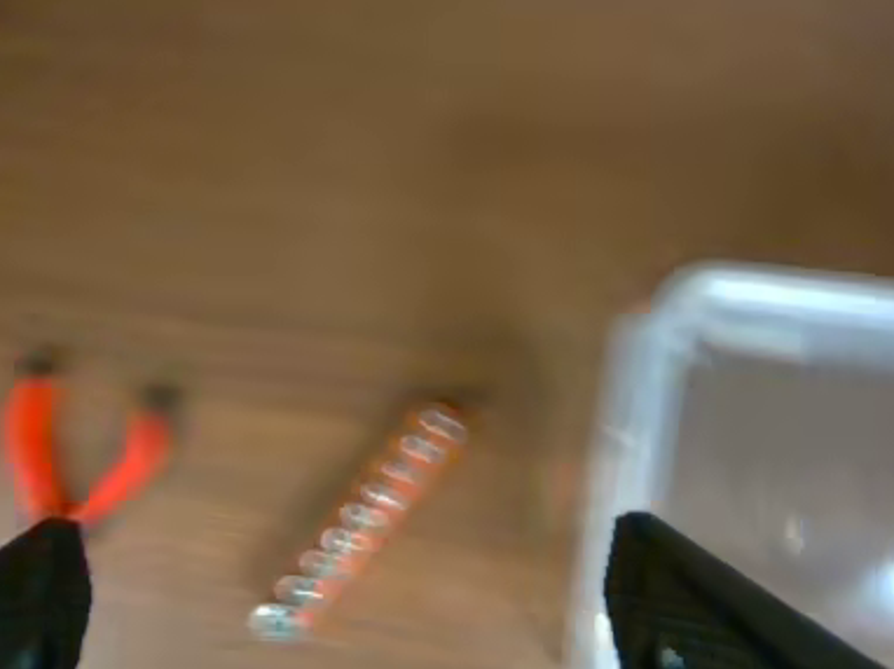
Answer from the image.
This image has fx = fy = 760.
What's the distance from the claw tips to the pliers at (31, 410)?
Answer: 288 mm.
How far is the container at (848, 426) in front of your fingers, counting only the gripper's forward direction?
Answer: 192 mm.
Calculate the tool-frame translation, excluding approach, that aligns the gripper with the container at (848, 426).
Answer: Right by 211 mm, then down by 123 mm.
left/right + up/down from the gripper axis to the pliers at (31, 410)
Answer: Left by 146 mm, then down by 129 mm.
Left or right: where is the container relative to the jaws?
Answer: Right.
